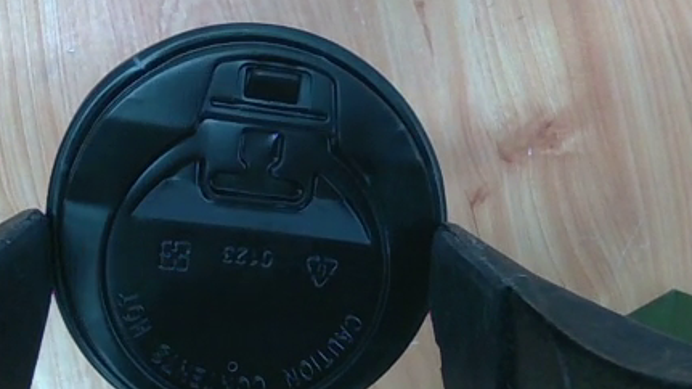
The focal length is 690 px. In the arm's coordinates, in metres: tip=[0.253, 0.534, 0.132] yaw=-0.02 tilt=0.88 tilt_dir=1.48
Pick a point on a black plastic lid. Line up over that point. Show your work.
Black plastic lid: pixel (248, 195)
Going straight down, the gripper lands at: (240, 230)
Offset right in the picture ≈ 0.001 m
Offset up in the picture ≈ 0.008 m
Picture right, in the arm's axes = (cos(yaw), sin(yaw)) = (cos(-0.02), sin(-0.02)) = (1.000, -0.020)
Picture up, in the arm's axes = (-sin(yaw), cos(yaw)) = (0.020, 1.000)
Move = offset right · picture right + offset up · picture up = 0.001 · (1.000, -0.020) + 0.008 · (0.020, 1.000) = (0.001, 0.008) m
Target = tip + move = (0.253, 0.534) + (0.001, 0.008) = (0.254, 0.542) m
Distance to move = √(0.001² + 0.008²) = 0.008 m
Lined up to begin with (within 0.02 m)? 0.008 < 0.02, so yes
